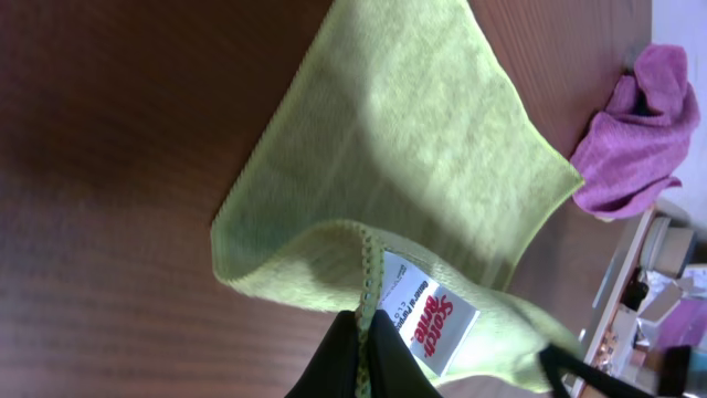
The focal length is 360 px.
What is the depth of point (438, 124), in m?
0.218
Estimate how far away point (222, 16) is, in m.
0.119
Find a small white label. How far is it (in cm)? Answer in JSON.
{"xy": [433, 316], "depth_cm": 14.2}
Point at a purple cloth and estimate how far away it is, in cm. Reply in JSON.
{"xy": [630, 154], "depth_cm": 43.7}
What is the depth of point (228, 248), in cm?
14.5
